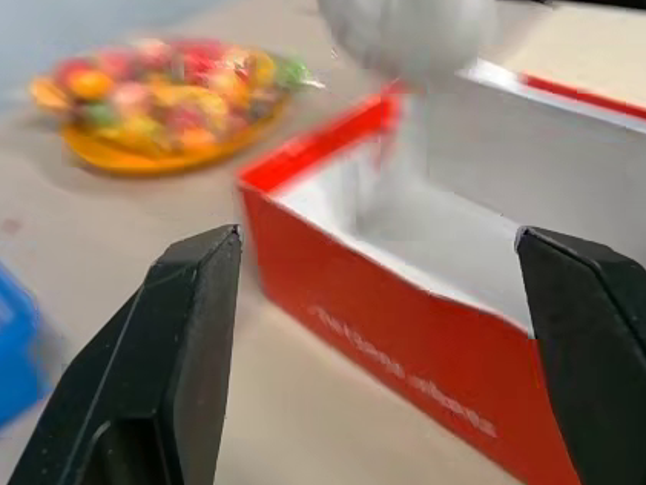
Operator: What is the depth value of point column 536, row 246? In centimeters, please.
Robot: 9.8 centimeters
Operator: quick q: point column 100, row 138 farther from cam than point column 562, row 123? (Y/N)
Robot: Y
Operator: what is distance of point column 415, row 350 to the camera
In centimeters, please.
Robot: 26.0 centimeters
Operator: At what distance from the camera does point column 114, row 370 appear? In centimeters, please.
Robot: 6.5 centimeters
Operator: Out of point column 435, row 424 and point column 178, row 59, which is closer in?
Robot: point column 435, row 424
Operator: how far away is point column 114, row 370 from point column 100, row 138
In centimeters, please.
Robot: 45.3 centimeters
